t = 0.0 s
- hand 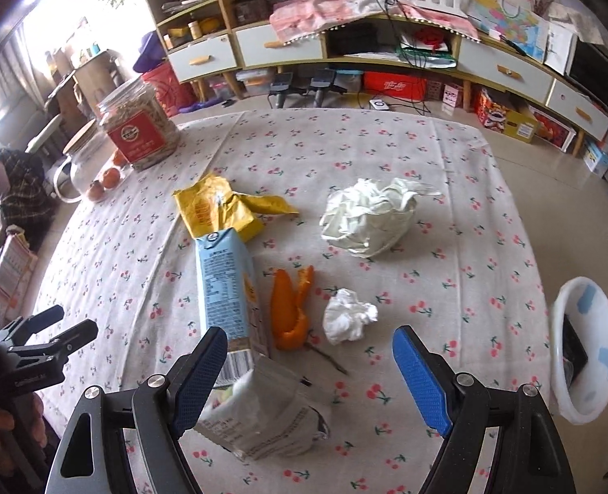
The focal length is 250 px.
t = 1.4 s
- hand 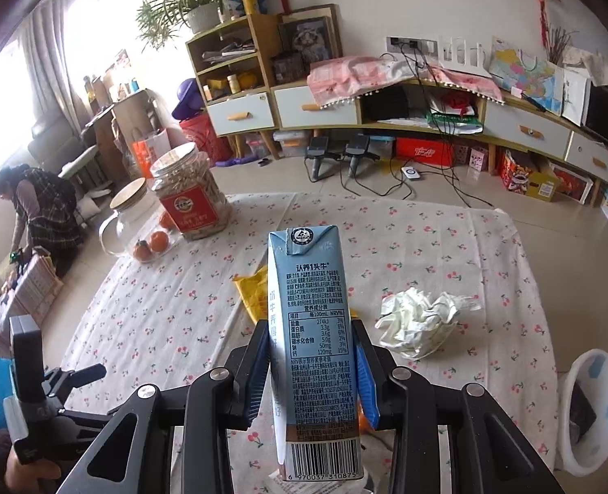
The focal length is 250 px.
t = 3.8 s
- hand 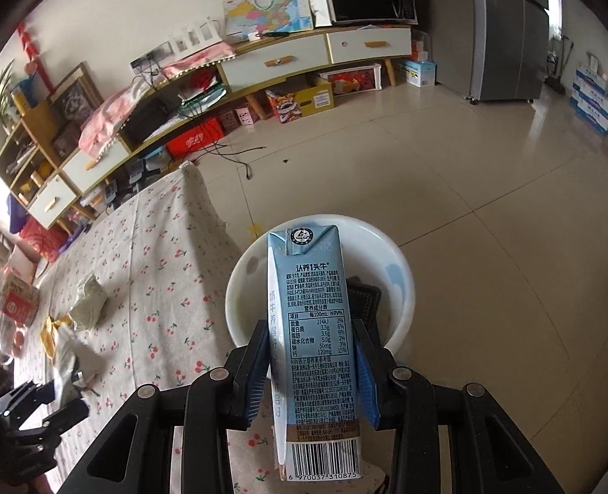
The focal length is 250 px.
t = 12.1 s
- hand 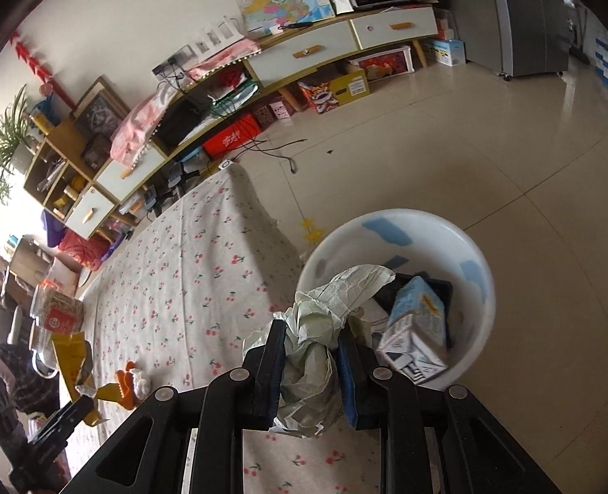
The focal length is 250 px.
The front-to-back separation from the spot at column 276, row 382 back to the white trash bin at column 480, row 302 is 10.6 centimetres.
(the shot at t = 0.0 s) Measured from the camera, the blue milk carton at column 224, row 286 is 16.4 centimetres away.
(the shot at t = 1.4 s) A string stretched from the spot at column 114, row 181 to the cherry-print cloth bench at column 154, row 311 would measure 222.9 centimetres.
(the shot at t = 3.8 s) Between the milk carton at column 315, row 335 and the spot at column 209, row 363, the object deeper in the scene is the spot at column 209, row 363.
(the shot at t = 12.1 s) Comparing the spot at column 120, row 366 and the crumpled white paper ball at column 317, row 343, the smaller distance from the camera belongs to the crumpled white paper ball at column 317, row 343.
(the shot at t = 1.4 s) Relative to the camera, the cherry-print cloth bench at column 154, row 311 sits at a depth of 32.2 centimetres.
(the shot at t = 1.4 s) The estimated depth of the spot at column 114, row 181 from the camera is 177.9 centimetres.
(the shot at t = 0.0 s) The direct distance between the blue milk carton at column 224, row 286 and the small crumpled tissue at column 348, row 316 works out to 8.9 centimetres.
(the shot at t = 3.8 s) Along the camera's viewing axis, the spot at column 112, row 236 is 35.4 centimetres out.
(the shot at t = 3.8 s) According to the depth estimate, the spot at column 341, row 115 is 101.5 centimetres from the camera.
